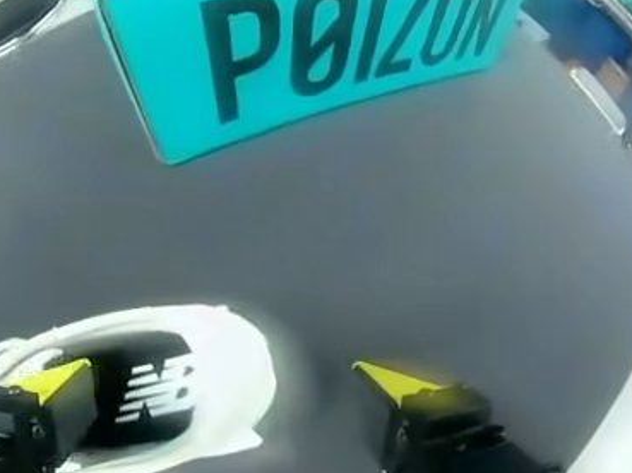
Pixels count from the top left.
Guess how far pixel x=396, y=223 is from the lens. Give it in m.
approximately 0.271 m
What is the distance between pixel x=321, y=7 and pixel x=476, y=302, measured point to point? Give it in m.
approximately 0.233 m
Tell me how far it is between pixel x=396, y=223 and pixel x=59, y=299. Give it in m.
approximately 0.256 m
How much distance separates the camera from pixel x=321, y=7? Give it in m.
approximately 0.200 m
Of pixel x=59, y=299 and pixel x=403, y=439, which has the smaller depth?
pixel x=403, y=439
